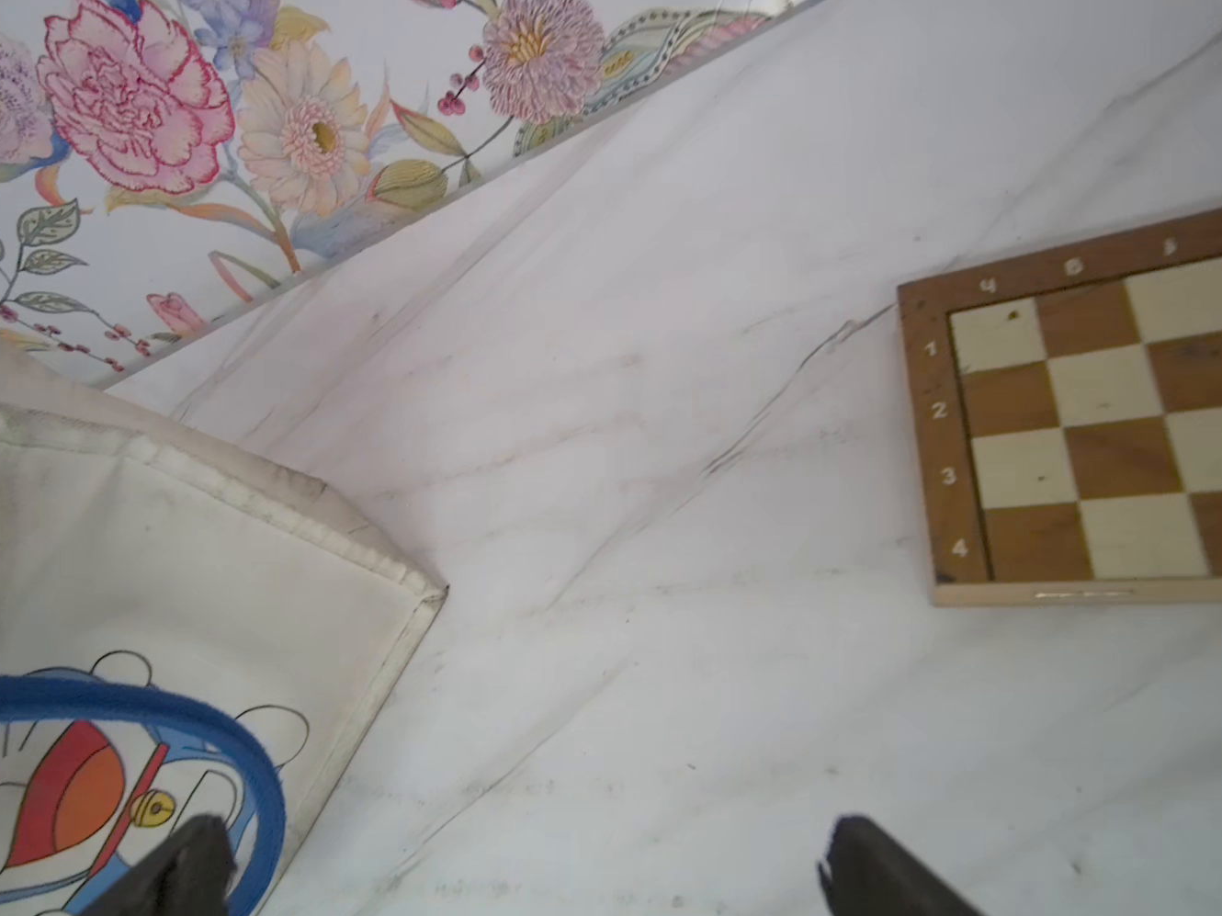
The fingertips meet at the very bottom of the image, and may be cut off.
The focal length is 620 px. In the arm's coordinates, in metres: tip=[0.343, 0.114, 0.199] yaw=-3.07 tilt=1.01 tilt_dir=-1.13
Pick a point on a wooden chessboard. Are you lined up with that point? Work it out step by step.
Wooden chessboard: at (1172, 380)
Where the gripper would land if it went straight down: (763, 838)
Error right in the picture: about 0.155 m
Error up in the picture: about 0.128 m
Picture right, in the arm's axes = (cos(yaw), sin(yaw)) = (cos(-3.07), sin(-3.07)) = (-0.997, -0.072)
Picture up, in the arm's axes = (-sin(yaw), cos(yaw)) = (0.072, -0.997)
Move = error right * picture right + error up * picture up = 0.155 * (-0.997, -0.072) + 0.128 * (0.072, -0.997) = (-0.145, -0.139) m
New position = tip + move = (0.343, 0.114) + (-0.145, -0.139) = (0.198, -0.025) m
Distance to move = sqrt((-0.145)^2 + (-0.139)^2) = 0.201 m
Lined up (within 0.02 m)? 0.201 >= 0.02, so no
